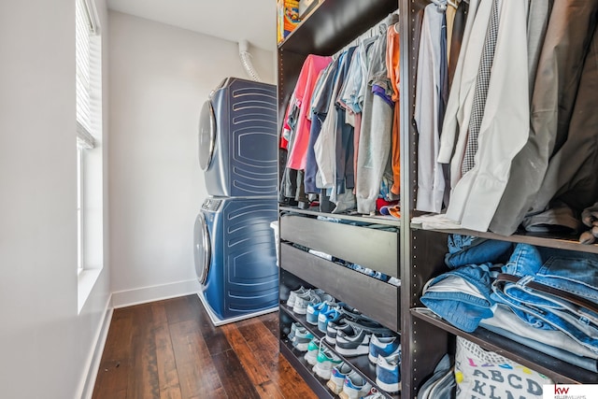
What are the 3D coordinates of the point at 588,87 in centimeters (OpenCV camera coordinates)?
(58, -23, 54)

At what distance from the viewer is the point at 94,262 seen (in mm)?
1854

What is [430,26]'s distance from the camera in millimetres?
857

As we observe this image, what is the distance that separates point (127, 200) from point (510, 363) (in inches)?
108

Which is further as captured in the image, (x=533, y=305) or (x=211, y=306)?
(x=211, y=306)

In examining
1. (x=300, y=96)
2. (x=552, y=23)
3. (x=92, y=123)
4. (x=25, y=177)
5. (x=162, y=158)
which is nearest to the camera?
(x=552, y=23)

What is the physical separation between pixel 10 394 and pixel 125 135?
222 centimetres

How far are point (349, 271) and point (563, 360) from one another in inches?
25.3

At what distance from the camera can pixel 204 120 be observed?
2.24m

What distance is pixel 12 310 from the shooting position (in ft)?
2.16

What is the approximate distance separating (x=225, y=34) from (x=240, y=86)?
3.47 feet

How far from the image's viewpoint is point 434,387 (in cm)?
90

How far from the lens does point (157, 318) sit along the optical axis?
217 centimetres

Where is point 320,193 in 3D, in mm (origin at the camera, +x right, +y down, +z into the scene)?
(104, -27, 1284)

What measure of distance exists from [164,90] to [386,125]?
7.71 ft

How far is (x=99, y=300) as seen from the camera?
179cm

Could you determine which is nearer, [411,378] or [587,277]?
[587,277]

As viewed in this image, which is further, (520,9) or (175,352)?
(175,352)

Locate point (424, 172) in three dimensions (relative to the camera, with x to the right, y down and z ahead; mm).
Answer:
(395, -85, 852)

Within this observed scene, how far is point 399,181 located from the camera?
38.2 inches

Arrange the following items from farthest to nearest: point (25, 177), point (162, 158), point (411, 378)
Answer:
point (162, 158), point (411, 378), point (25, 177)

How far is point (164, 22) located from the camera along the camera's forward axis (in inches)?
100.0

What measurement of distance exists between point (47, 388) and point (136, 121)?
216 centimetres
